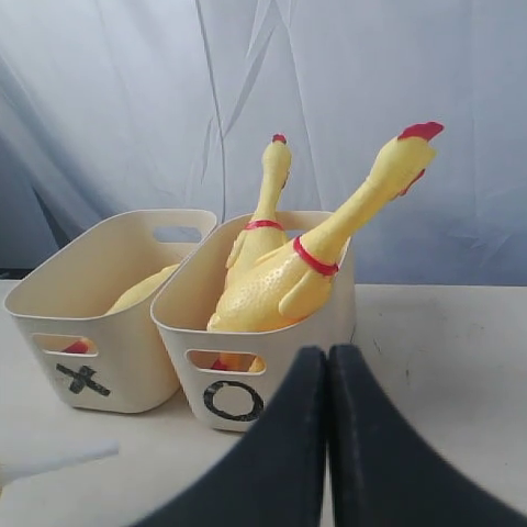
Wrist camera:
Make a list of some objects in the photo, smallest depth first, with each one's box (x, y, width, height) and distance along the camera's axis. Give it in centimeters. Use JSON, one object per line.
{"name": "yellow rubber chicken", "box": [208, 122, 236, 211], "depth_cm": 48.1}
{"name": "beige plastic bin", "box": [4, 210, 213, 203], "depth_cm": 56.5}
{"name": "beige plastic bin", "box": [152, 211, 204, 220], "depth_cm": 58.7}
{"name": "yellow rubber chicken", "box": [225, 134, 67, 154], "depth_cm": 63.6}
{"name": "yellow rubber chicken", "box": [63, 264, 116, 90], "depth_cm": 67.0}

